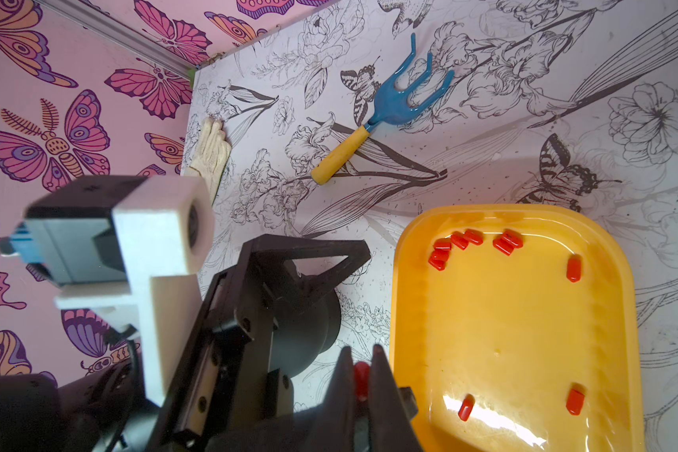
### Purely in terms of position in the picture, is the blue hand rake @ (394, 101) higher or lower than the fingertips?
In the picture, the blue hand rake @ (394, 101) appears higher than the fingertips.

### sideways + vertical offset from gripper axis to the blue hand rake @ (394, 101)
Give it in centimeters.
The gripper should go 4.0 cm right and 5.2 cm up.

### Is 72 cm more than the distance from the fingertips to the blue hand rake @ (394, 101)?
yes

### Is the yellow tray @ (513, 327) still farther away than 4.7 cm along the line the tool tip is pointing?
yes

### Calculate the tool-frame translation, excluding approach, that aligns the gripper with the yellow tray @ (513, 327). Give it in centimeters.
To center the yellow tray @ (513, 327) on the tool axis, the gripper moves 14.2 cm right and 11.6 cm down.

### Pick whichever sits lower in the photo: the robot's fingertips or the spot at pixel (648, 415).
The spot at pixel (648, 415) is lower in the photo.

